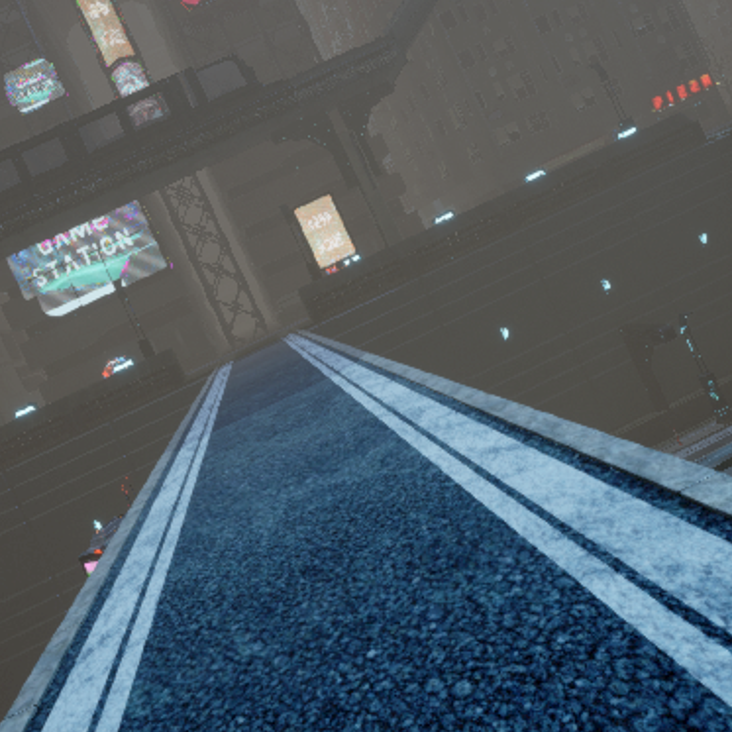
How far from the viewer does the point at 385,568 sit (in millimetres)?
4563

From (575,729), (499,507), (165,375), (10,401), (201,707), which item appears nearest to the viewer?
(575,729)

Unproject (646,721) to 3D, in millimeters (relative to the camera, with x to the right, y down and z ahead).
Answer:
(1007, 1295, 2659)

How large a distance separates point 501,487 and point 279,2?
4387 cm

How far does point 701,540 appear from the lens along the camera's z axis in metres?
3.59

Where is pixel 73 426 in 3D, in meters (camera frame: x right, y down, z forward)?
(-15.46, 3.16, 31.65)

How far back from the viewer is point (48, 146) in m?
40.1

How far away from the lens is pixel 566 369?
36.1 meters

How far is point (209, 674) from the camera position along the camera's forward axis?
163 inches

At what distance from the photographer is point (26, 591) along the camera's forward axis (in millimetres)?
31460

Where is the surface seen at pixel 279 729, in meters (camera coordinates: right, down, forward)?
(-0.47, 1.83, 3.39)

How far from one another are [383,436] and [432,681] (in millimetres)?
4386

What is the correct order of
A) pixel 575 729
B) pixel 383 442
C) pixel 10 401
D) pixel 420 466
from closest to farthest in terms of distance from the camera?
pixel 575 729, pixel 420 466, pixel 383 442, pixel 10 401

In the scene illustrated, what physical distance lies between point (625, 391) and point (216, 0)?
36.8 meters

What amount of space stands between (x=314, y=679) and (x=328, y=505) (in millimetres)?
2552

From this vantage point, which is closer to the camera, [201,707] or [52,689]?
[201,707]

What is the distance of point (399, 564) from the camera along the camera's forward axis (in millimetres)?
4536

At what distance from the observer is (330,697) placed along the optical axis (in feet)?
11.4

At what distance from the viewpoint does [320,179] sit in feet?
141

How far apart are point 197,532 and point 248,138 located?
31.6 m

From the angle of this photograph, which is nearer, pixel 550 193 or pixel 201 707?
pixel 201 707

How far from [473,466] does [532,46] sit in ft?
153

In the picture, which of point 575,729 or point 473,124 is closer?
point 575,729
